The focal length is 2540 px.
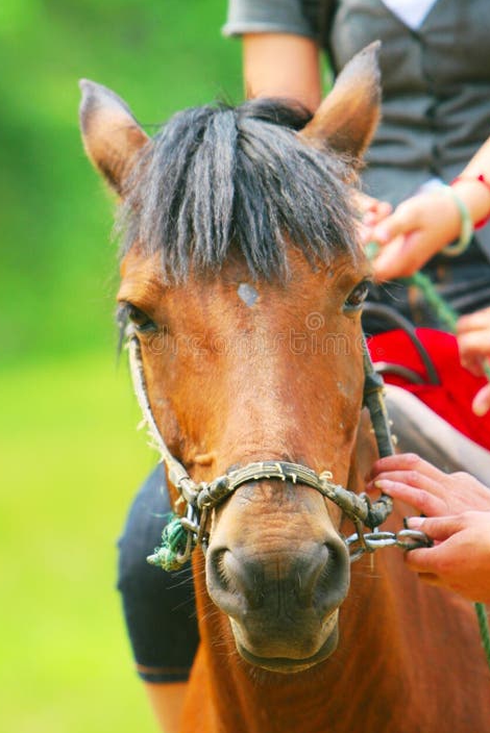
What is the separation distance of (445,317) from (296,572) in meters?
2.53

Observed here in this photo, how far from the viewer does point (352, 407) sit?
4871 mm

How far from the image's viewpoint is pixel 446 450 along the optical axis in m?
6.14

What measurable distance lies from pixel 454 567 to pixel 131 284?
0.87m

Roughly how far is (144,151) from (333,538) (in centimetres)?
141

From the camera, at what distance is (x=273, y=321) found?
15.1ft

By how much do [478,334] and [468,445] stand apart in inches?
12.8

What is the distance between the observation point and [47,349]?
36900 millimetres

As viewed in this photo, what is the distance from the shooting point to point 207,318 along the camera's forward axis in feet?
15.2

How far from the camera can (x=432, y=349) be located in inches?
262

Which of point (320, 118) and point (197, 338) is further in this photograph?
point (320, 118)

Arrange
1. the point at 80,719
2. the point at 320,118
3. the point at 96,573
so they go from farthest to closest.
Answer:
the point at 96,573
the point at 80,719
the point at 320,118

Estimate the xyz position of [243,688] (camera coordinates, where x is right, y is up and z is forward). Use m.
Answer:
(0.00, -0.63, 5.01)

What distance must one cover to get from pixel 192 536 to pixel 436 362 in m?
2.11

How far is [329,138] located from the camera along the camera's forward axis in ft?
18.1

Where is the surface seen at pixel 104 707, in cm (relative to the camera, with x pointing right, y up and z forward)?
(-84, -204, 1522)

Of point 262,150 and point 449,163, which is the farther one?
point 449,163

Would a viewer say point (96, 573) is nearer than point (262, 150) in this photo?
No

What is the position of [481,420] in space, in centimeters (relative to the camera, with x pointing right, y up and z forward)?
(62, -14, 668)

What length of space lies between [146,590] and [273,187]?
2.20 metres

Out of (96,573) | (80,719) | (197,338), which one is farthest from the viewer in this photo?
(96,573)

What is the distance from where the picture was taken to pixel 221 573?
13.9 ft

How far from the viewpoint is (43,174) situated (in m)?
37.7
